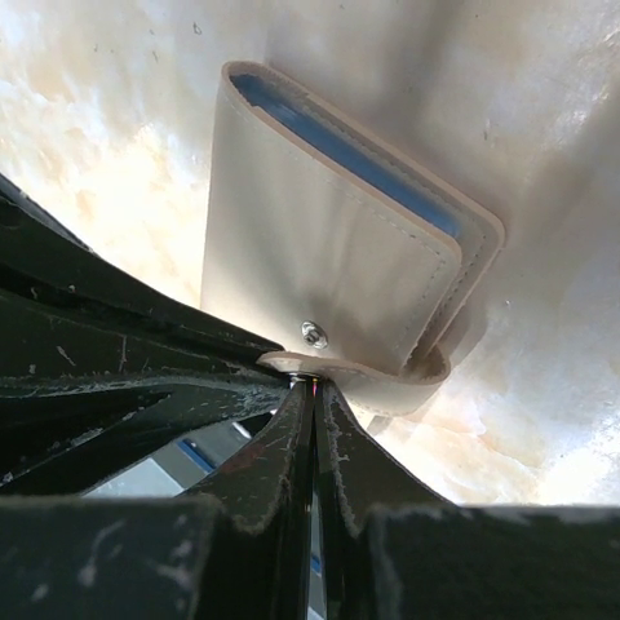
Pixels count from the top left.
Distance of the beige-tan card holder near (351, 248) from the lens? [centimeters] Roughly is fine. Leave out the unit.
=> 12
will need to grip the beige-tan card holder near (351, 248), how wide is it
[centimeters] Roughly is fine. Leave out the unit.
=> 7
